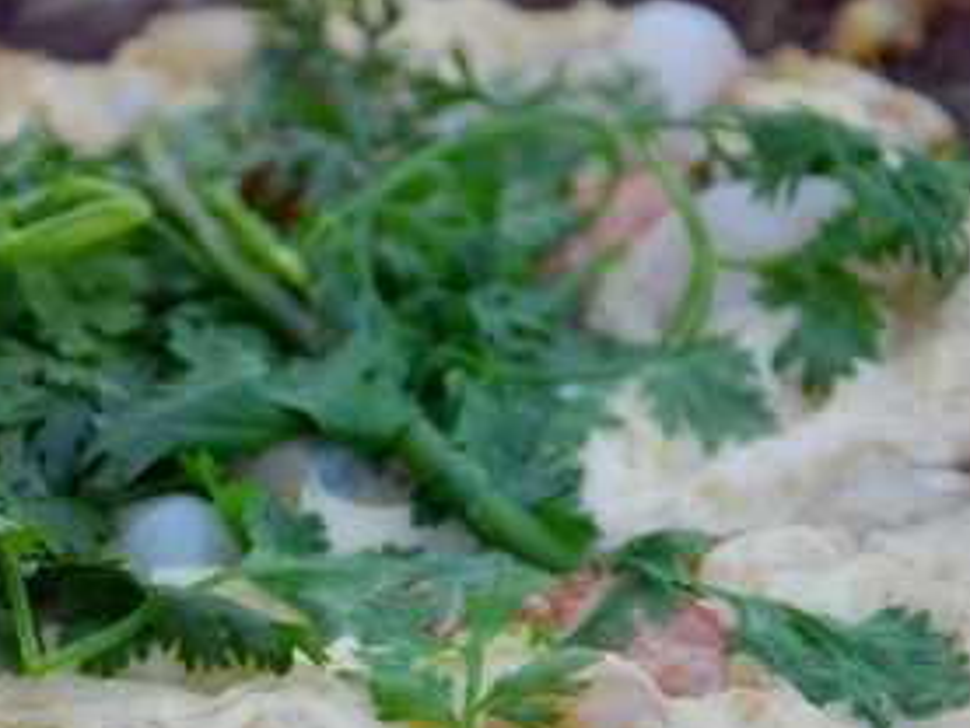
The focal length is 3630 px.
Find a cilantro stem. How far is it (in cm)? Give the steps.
Position in the image: (222, 246)
Endpoints: (138, 134), (313, 351)
Apparent span = sqrt((313 - 138)^2 + (351 - 134)^2) = 279 px
Real span: about 4.6 cm
Depth = focal length * real span / apparent span = 3630 * 4.6 / 279 = 59.8 cm
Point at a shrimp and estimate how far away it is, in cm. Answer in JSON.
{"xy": [618, 684], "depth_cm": 49.8}
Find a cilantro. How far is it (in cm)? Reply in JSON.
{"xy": [789, 635], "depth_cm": 51.1}
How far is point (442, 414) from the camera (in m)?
0.577
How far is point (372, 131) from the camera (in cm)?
63.3
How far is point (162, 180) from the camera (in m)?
0.607
